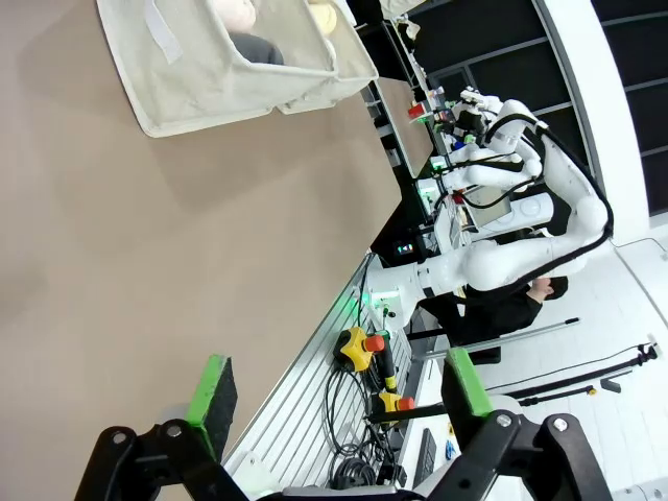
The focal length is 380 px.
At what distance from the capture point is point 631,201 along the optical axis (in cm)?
354.3

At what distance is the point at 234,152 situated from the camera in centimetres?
47.5

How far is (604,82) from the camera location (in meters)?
3.207

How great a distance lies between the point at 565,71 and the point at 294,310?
465.0 cm

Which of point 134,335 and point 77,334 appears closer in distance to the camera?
point 77,334

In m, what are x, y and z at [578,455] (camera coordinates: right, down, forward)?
(0.069, 0.056, 0.080)

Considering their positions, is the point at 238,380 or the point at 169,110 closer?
the point at 169,110

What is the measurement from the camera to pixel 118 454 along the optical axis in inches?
3.11

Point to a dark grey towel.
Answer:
(256,46)

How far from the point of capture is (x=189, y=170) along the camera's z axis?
395 millimetres

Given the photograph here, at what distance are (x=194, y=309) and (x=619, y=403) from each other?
10.288 ft

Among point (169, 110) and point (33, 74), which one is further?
point (169, 110)

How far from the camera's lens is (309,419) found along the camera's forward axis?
698mm

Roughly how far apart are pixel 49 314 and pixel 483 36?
4847 millimetres

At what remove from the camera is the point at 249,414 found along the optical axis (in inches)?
14.99

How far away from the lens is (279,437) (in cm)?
60.6

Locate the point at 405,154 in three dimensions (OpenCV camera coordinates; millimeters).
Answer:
(399, -552, 1980)

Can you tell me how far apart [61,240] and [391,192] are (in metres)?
0.930
